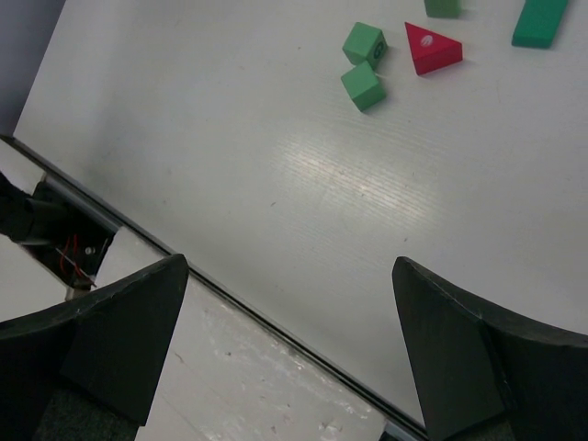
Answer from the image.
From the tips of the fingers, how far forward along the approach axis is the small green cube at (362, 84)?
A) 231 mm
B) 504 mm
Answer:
A
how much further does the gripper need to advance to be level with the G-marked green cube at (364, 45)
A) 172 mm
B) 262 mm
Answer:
B
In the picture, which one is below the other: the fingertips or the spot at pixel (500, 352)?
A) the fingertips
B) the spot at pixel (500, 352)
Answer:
B
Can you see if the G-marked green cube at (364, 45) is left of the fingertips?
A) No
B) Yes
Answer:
A
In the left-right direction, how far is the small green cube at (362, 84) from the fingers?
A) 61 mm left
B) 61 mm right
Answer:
B
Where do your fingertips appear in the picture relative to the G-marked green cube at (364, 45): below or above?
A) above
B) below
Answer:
B
